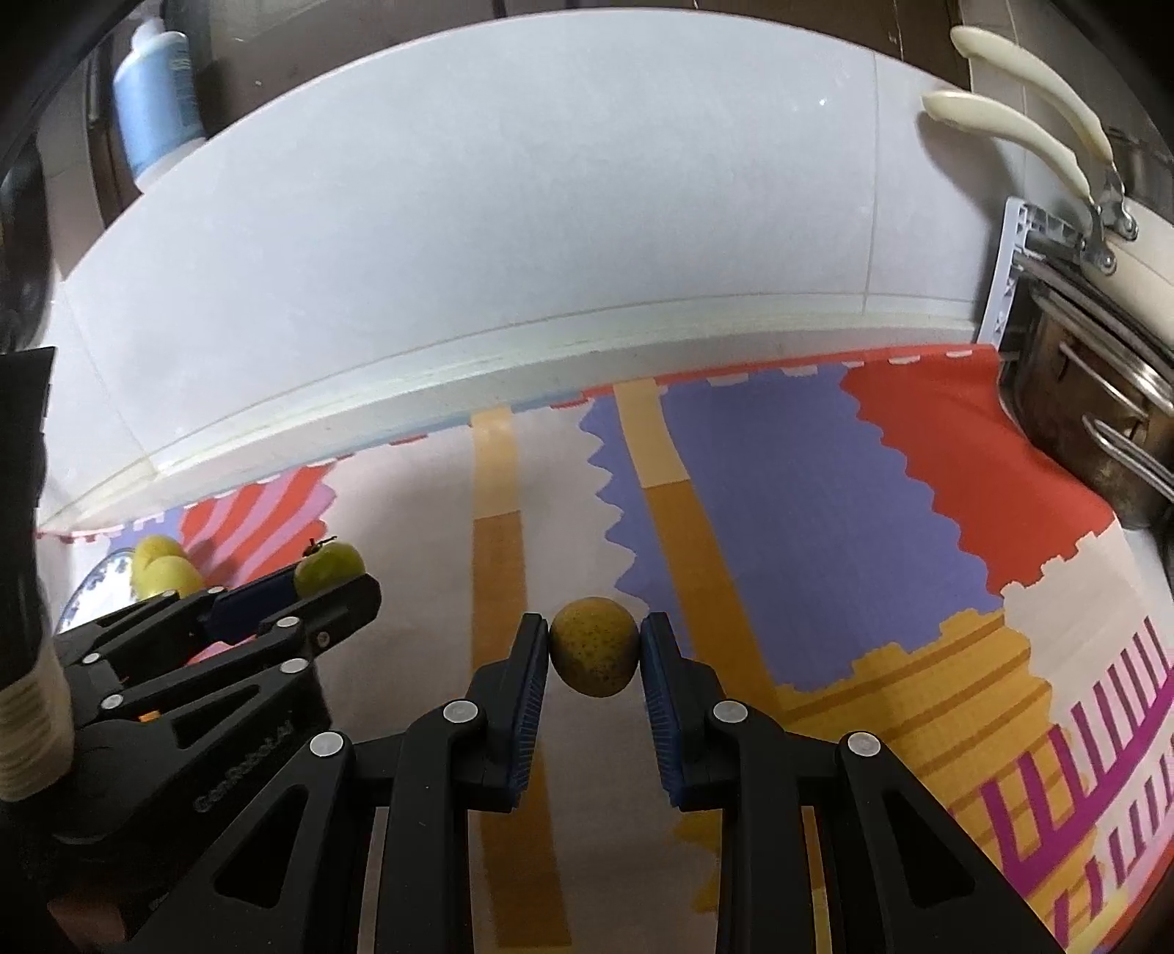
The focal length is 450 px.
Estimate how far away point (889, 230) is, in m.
0.215
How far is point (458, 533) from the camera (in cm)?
22.2
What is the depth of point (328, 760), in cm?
5.8
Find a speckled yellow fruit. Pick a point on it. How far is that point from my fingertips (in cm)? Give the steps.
Where the fingertips would meet: at (597, 629), depth ≈ 12.9 cm
Speckled yellow fruit: at (593, 634), depth ≈ 11.4 cm
Ahead = object depth - fingertip depth = 11.4 - 12.9 = -1.5 cm
Right of the fingertips ≈ -0.1 cm
Down from the fingertips ≈ -0.3 cm
Distance = √(ahead² + right² + down²) = √((-1.5)² + (-0.1)² + (-0.3)²) = 1.5 cm
